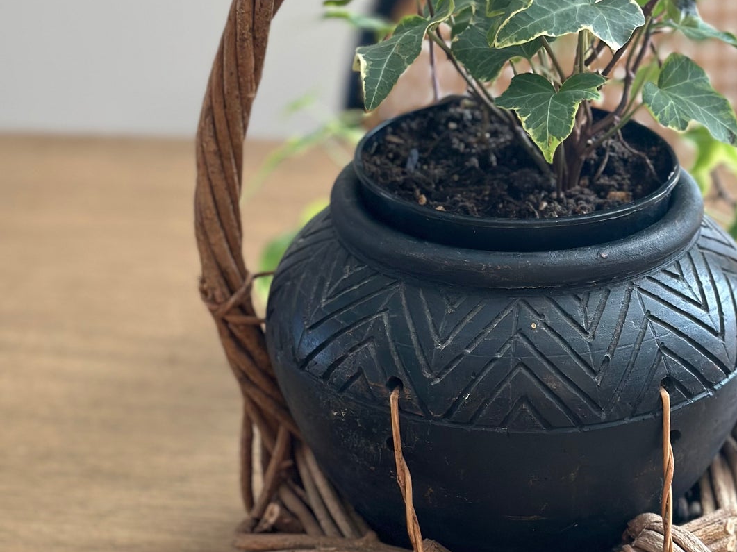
* **the black ceramic planter @ (515, 363) depth value:** 0.60 meters
* **real distance the black pot rim @ (512, 263) to the black ceramic planter @ (515, 363):** 0.03 meters
* **the black pot rim @ (512, 263) distance from viewpoint:** 0.61 meters
* **the black pot rim @ (512, 263) overall length:** 0.12 meters
